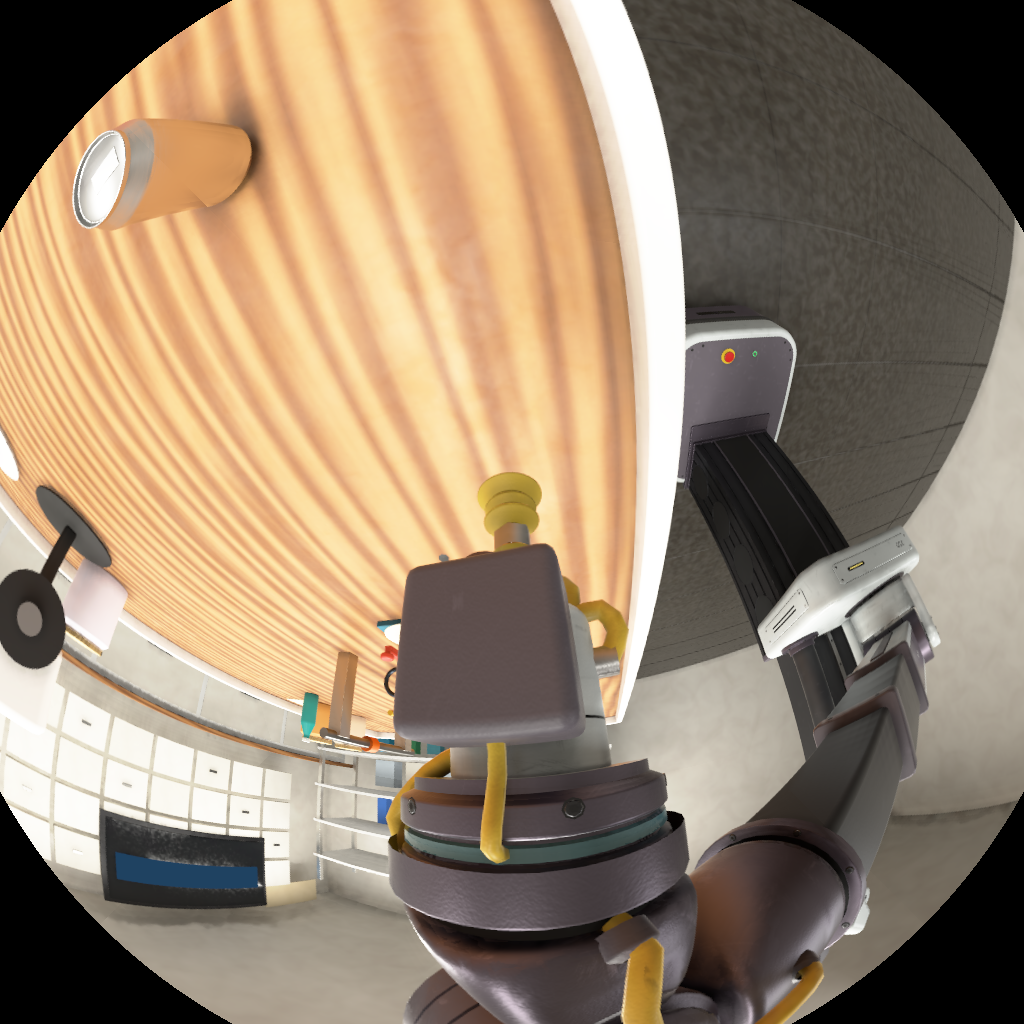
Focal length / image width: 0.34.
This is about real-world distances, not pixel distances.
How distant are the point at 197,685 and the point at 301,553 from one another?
315.8cm

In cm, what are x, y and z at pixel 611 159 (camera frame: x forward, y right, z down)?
(12.8, 6.0, -21.1)

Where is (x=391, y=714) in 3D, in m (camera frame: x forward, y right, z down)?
(0.677, -0.274, 0.461)

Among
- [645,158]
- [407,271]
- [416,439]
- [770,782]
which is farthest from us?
[770,782]

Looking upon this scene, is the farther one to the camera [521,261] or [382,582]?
[382,582]

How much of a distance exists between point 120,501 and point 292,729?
12.600 ft

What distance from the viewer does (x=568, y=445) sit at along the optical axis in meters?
0.323

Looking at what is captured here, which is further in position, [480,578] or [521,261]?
[521,261]

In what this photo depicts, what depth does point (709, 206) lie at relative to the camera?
639 mm

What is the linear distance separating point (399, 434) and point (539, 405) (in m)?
0.127

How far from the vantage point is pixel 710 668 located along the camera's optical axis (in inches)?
156.60

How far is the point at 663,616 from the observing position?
2620mm

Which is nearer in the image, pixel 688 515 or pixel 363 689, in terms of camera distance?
pixel 363 689

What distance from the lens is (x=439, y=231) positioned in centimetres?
17.8

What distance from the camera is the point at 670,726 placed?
3650 mm

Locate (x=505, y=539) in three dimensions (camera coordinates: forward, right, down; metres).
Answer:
(0.114, -0.002, 0.009)

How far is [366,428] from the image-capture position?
0.293 m

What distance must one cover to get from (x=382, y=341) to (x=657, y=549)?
351mm

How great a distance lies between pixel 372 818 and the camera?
349.5 cm

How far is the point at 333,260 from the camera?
181 mm

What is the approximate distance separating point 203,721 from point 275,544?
3.224m

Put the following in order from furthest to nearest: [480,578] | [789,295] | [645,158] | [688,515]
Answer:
[688,515] > [789,295] > [645,158] > [480,578]

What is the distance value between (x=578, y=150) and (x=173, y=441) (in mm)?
474
